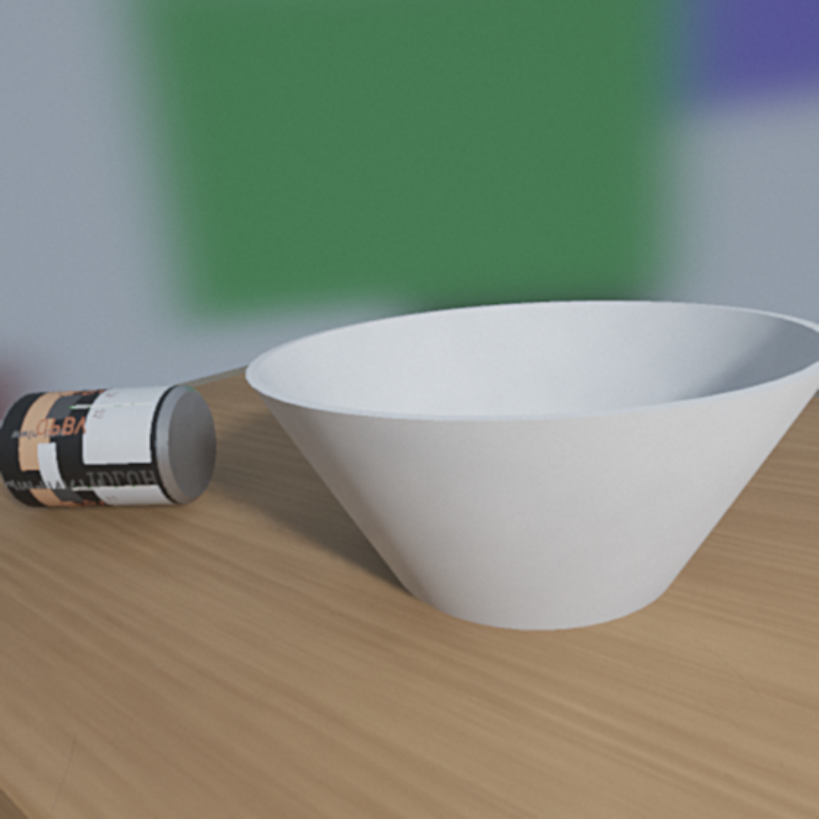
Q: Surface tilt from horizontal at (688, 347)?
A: About 62 deg
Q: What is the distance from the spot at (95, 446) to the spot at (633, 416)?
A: About 31.8 cm
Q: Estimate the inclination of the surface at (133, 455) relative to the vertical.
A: About 10 deg
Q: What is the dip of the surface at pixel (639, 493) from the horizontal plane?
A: About 62 deg
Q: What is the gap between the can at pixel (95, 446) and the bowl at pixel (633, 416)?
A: About 9.6 cm
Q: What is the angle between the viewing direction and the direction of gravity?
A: About 74 deg
